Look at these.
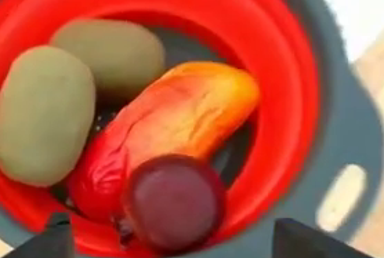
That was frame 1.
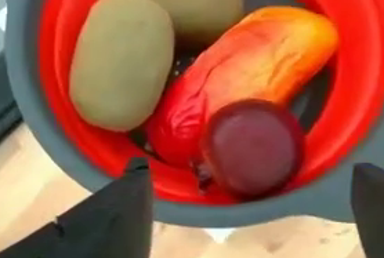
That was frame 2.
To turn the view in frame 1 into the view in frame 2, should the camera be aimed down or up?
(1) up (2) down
2
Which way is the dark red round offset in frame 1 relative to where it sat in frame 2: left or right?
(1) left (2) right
1
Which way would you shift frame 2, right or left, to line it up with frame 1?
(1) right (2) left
2
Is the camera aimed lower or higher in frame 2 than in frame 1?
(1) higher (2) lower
2
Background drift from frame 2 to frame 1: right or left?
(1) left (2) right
1
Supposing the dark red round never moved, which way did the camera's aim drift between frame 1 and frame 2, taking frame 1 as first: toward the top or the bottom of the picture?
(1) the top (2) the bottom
2
